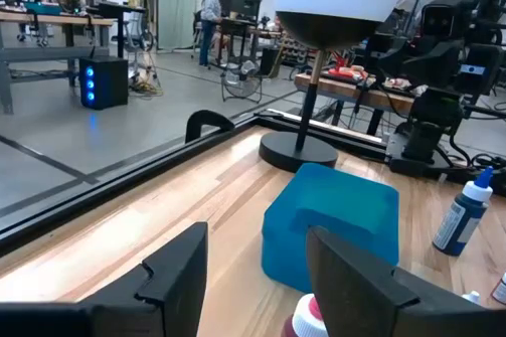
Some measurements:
### Measured horizontally, which is nearer the right border of the photo: the white cap at (308, 325) or the blue bottle at (469, 206)?
the blue bottle

### A person stands opposite the camera, facing it. Is 'reach right from the blue bottle at (469, 206)' the right advice for getting the white cap at (308, 325)?
yes

### Does the blue bottle at (469, 206) fall short of being as far from the camera as the white cap at (308, 325)?
no

### If the photo were a map with north at the top, would the white cap at (308, 325) be north of the blue bottle at (469, 206)?
no

